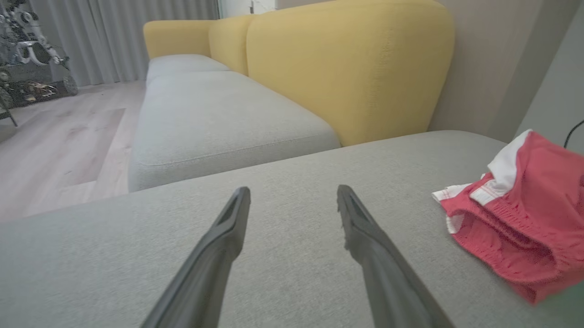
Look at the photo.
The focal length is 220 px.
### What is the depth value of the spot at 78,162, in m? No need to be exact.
1.11

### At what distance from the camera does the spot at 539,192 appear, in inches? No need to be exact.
8

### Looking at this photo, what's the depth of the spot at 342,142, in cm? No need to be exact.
72

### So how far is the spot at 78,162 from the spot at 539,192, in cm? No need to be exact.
162

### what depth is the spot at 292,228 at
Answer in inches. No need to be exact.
10

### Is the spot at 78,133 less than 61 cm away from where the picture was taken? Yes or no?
no

